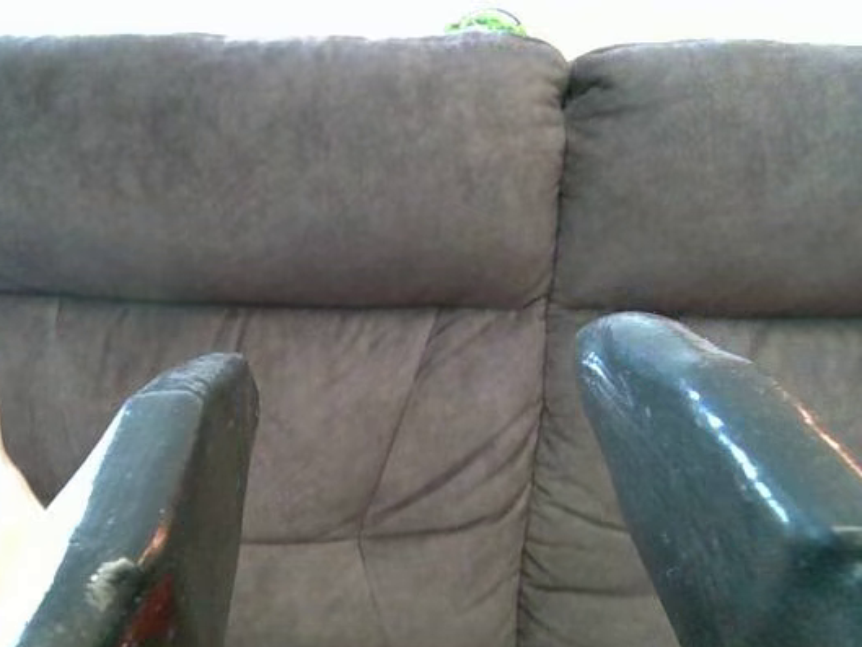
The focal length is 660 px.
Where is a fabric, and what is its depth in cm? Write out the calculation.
Position in the image: (343, 171)
Edge pixels: (193, 36), (193, 302)
Size in the image = 302 − 36 = 266 px
Physical size ≈ 19.9 cm
Depth = focal length × physical size / size in the image = 660 × 19.9 / 266 = 49.4 cm
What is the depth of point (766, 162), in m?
0.47
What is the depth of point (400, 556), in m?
0.54
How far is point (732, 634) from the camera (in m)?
0.07
